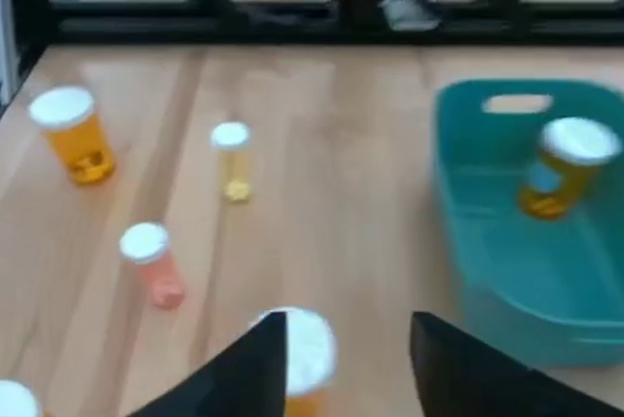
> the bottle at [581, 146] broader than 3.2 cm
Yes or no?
yes
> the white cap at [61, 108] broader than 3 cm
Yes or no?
yes
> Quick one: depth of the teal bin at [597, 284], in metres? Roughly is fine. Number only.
0.31
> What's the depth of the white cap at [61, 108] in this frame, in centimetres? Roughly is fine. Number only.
33
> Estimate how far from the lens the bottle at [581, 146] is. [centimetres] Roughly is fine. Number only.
30
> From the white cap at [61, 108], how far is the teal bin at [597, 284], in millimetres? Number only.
407
